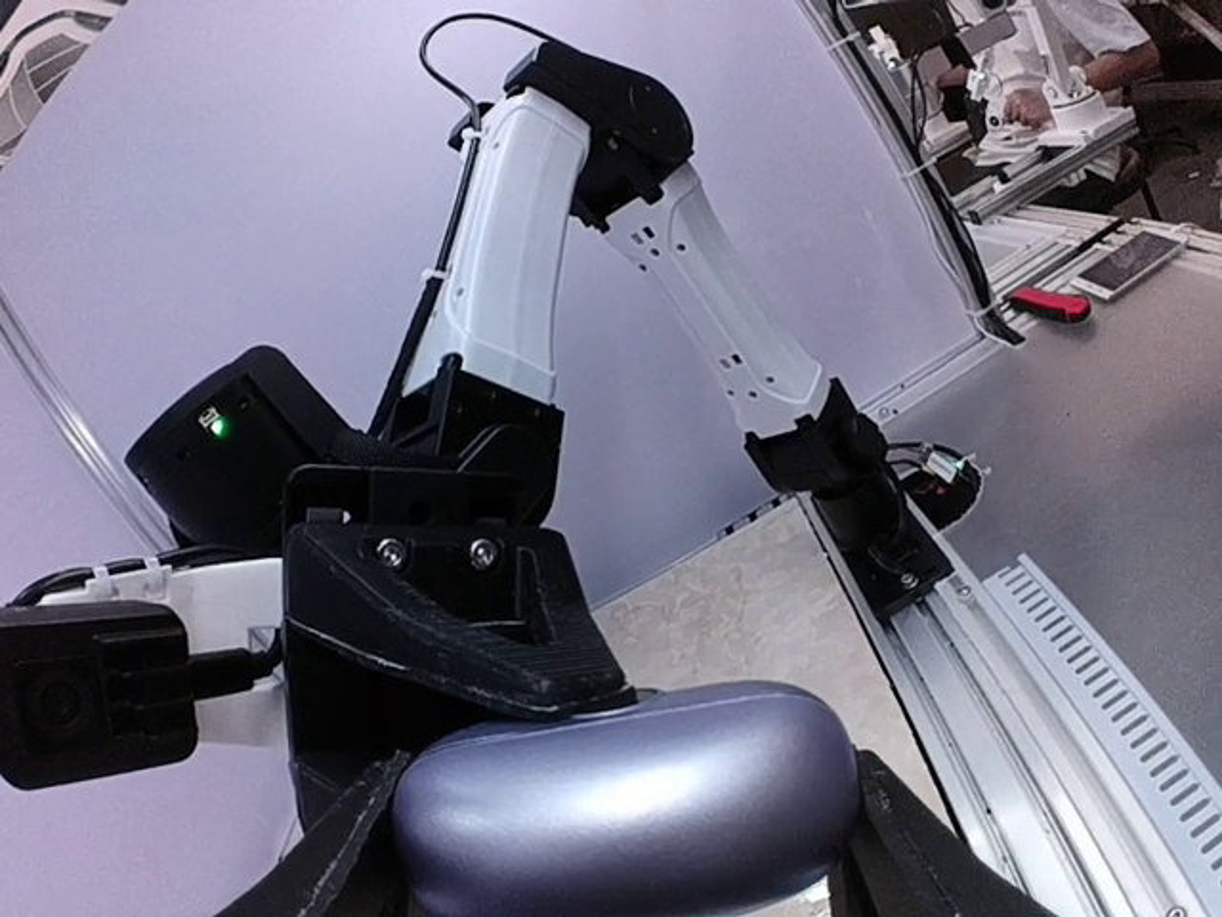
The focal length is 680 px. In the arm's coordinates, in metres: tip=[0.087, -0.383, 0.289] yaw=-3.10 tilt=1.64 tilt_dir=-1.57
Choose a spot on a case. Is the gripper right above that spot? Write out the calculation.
Case: at (631, 793)
Where the gripper would land: (621, 793)
Offset right in the image ≈ 0.011 m
Offset up in the image ≈ -0.015 m
Image right, in the arm's axes = (cos(yaw), sin(yaw)) = (cos(-3.10), sin(-3.10)) = (-0.999, -0.042)
Image up, in the arm's axes = (-sin(yaw), cos(yaw)) = (0.042, -0.999)
Move = offset right × image right + offset up × image up = 0.011 × (-0.999, -0.042) + (-0.015) × (0.042, -0.999) = (-0.012, 0.015) m
Target = tip + move = (0.087, -0.383) + (-0.012, 0.015) = (0.075, -0.368) m
Distance to move = √((-0.012)² + 0.015²) = 0.019 m
Lined up (within 0.02 m)? 0.019 < 0.02, so yes
